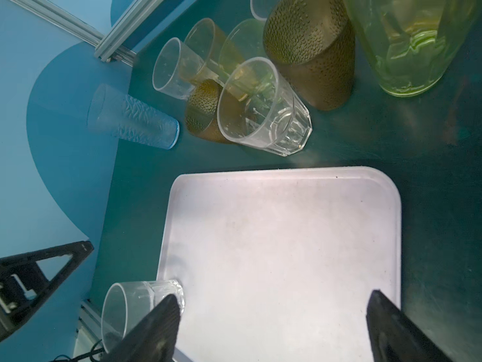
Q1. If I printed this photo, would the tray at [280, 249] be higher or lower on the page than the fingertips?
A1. higher

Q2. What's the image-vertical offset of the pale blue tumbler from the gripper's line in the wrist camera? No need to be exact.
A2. 1 cm up

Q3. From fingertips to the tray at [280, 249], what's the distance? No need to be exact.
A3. 18 cm

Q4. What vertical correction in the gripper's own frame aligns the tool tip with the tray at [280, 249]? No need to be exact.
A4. 10 cm down

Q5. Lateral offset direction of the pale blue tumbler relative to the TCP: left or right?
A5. left

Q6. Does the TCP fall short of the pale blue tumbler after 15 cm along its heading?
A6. yep

